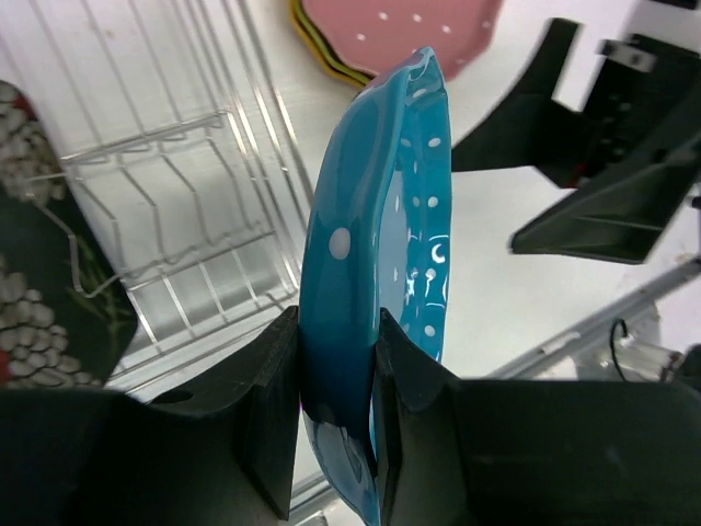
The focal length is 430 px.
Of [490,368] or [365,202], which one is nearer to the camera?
[365,202]

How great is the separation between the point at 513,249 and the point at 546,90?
4.94 inches

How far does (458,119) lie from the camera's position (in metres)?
0.477

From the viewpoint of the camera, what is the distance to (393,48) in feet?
1.235

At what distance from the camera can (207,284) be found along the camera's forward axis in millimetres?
385

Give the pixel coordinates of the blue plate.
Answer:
[383, 208]

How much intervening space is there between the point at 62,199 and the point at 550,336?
58.6 cm

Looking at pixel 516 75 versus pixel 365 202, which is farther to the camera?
pixel 516 75

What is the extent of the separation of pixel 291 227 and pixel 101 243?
162 millimetres

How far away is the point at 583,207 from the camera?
0.731 ft

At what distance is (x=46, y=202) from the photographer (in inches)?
11.31

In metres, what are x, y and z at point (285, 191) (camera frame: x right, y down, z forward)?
(-0.064, -0.073, 0.405)

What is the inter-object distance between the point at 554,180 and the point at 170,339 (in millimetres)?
341

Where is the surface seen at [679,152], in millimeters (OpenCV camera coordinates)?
(158, -56, 205)

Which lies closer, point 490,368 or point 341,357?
point 341,357

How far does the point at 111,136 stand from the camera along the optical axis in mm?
335

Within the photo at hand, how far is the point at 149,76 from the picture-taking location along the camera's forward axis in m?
0.341

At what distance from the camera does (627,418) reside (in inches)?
1.28
